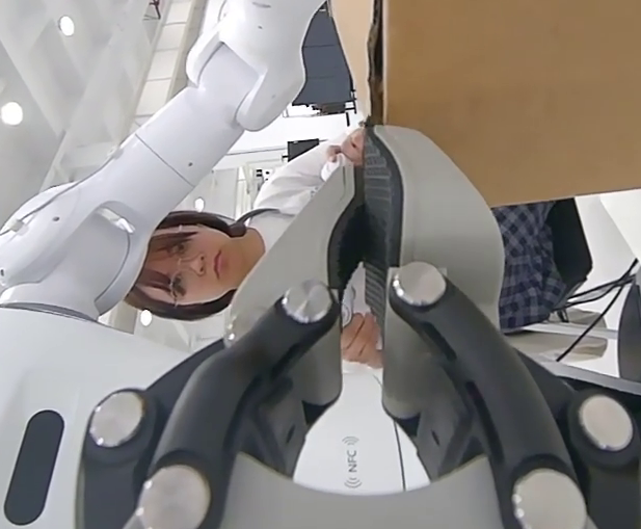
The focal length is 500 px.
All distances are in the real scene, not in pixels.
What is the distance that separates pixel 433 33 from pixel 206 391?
0.082 metres

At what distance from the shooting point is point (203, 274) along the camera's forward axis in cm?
82.8

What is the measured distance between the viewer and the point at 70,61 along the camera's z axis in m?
4.997

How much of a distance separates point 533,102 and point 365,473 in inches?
14.47

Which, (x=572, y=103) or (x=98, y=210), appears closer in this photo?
(x=572, y=103)

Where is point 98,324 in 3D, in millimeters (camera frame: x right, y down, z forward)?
(-188, 50, 471)

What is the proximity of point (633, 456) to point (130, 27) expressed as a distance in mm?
6668

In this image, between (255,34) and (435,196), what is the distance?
391 mm

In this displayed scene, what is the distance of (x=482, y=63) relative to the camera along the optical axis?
10.5 cm

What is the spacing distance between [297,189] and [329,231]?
845 mm

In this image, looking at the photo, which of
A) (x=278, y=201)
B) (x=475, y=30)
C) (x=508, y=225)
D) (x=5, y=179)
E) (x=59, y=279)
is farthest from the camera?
(x=5, y=179)

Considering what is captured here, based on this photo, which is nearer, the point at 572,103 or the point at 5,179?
the point at 572,103

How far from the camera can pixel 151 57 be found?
5991 mm

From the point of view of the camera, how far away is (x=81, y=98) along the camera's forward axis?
5189 mm

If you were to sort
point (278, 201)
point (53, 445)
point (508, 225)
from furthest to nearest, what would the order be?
1. point (278, 201)
2. point (508, 225)
3. point (53, 445)

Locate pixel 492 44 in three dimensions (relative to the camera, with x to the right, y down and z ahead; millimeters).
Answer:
(39, -49, 101)

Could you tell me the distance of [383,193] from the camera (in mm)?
106

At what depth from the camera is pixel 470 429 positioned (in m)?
0.076

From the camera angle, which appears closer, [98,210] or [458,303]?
[458,303]

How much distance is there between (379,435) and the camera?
439 mm

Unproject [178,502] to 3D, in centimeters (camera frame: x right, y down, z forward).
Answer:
(-1.6, 2.7, 6.4)

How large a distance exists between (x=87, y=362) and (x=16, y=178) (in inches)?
194.08

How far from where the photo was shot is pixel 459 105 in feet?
0.379
